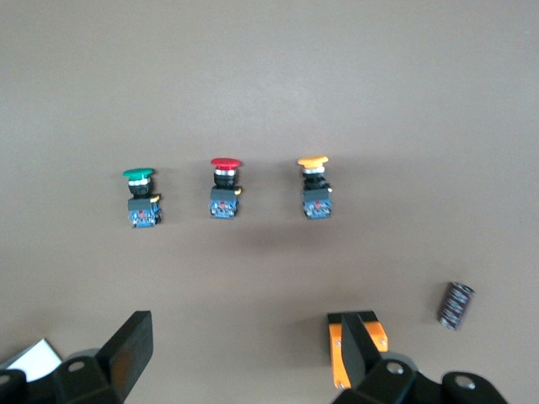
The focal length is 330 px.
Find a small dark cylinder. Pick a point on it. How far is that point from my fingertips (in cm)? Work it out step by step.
Where the fingertips would meet: at (250, 321), depth ≈ 16.4 cm
Small dark cylinder: at (457, 298), depth ≈ 45.5 cm
Forward = object depth - fingertip depth = 45.5 - 16.4 = 29.1 cm
Right of the fingertips ≈ 27.3 cm
Down from the fingertips ≈ 7.4 cm
Distance = sqrt(forward^2 + right^2 + down^2) = sqrt(29.1^2 + 27.3^2 + 7.4^2) = 40.6 cm
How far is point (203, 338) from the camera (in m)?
0.512
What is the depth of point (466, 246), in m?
0.460
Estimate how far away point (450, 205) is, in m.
0.448
